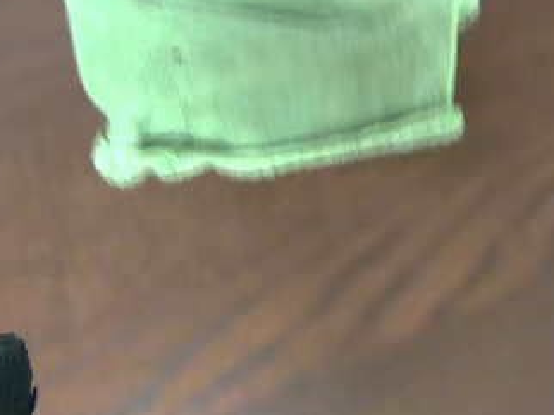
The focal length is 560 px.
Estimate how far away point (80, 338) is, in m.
0.291
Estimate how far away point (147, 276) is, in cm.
29.8
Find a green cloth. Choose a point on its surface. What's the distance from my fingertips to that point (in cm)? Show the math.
Where the fingertips would meet: at (296, 387), depth ≈ 9.5 cm
Green cloth: at (270, 19), depth ≈ 25.6 cm
Ahead = object depth - fingertip depth = 25.6 - 9.5 = 16.1 cm
Right of the fingertips ≈ -1.2 cm
Down from the fingertips ≈ -10.9 cm
Straight-line distance = sqrt(ahead^2 + right^2 + down^2) = sqrt(16.1^2 + (-1.2)^2 + (-10.9)^2) = 19.5 cm
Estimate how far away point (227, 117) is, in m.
0.266
